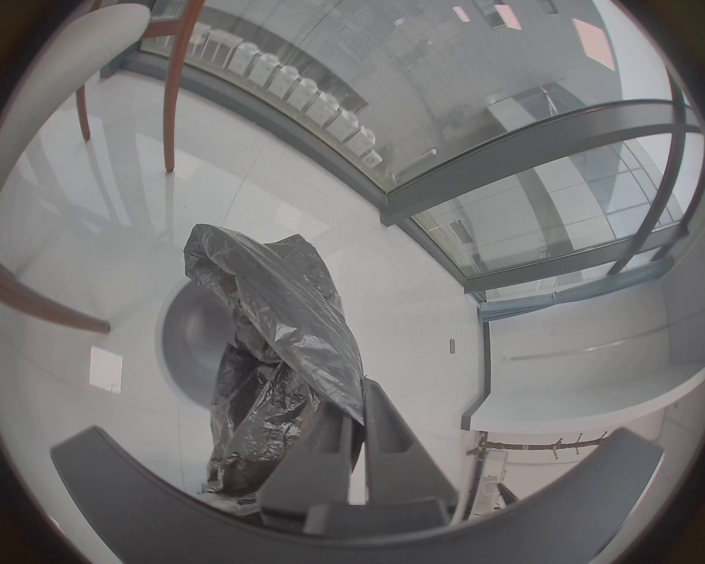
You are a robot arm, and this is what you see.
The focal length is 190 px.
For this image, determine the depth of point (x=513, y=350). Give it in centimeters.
Depth: 200.2 cm.

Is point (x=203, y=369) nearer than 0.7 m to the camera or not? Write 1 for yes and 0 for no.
1

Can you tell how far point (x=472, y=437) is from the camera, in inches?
62.8 in.

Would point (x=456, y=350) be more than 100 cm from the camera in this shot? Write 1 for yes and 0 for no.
1

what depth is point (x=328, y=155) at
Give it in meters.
0.725 m, roughly.

